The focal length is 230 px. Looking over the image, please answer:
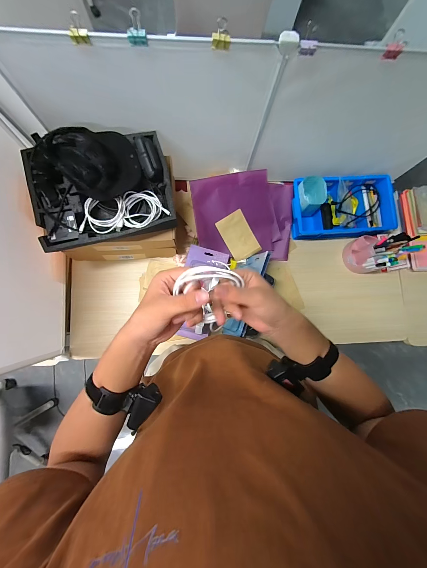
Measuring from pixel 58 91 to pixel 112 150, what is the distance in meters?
0.173

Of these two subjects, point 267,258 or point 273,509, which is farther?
point 267,258

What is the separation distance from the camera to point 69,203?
58.3 cm

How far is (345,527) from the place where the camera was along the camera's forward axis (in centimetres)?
17.5

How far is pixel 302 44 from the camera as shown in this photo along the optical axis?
429 millimetres

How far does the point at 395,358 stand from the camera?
1.518m

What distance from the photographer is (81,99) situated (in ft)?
1.941

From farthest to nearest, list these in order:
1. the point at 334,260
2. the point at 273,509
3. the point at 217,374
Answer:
the point at 334,260 → the point at 217,374 → the point at 273,509

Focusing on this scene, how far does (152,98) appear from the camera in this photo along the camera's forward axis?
647mm

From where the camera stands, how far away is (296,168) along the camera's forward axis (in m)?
0.811

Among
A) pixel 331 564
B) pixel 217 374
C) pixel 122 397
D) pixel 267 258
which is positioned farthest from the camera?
pixel 267 258

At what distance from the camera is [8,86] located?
19.38 inches

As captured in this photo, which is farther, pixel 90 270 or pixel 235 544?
pixel 90 270

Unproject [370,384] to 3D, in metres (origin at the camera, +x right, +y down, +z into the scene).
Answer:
(0.244, 0.157, 0.362)

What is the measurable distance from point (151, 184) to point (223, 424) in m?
0.583

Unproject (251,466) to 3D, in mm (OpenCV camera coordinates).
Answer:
(37, 177, 226)

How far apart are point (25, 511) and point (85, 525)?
0.270ft

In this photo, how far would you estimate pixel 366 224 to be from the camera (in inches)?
32.02

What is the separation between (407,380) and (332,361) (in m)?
1.666

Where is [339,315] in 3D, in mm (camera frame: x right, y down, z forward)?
(483, 123, 895)

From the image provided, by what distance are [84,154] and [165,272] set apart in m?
0.449

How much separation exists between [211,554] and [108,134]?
0.741 meters

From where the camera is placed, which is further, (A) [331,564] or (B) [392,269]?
(B) [392,269]
